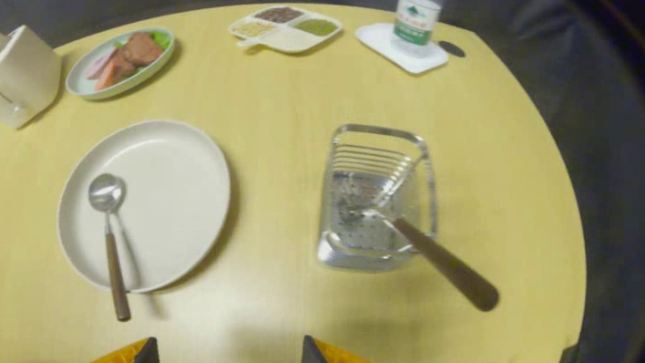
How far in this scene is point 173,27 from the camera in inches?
18.88

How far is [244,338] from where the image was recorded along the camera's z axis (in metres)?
0.22

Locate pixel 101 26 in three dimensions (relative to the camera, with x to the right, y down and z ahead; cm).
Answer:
(-53.6, -54.5, 55.4)

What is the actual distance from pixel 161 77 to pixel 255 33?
0.572 feet

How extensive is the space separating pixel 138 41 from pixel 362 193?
46.8 cm

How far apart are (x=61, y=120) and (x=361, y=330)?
1.768 feet

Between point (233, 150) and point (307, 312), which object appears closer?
point (307, 312)

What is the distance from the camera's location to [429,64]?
429mm

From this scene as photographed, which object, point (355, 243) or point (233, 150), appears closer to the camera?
point (355, 243)

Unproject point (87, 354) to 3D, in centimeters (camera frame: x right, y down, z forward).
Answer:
(-24.0, 20.6, 19.0)

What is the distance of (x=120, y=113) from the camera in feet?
1.14

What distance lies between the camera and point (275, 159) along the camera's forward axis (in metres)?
0.32

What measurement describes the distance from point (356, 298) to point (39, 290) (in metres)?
0.37

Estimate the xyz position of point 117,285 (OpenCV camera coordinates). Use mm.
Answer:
(-167, 96, 190)

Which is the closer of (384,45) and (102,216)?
(102,216)

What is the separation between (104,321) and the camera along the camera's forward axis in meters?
0.21

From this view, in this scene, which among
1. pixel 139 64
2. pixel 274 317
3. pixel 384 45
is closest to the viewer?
pixel 274 317

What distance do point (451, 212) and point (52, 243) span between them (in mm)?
470

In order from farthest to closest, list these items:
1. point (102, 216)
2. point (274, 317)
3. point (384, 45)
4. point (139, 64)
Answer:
point (384, 45), point (139, 64), point (102, 216), point (274, 317)

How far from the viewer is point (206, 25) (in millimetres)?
475

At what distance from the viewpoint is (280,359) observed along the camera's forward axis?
0.711 ft

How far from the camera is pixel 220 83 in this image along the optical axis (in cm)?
37.9

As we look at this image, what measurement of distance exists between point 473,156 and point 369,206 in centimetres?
17.7
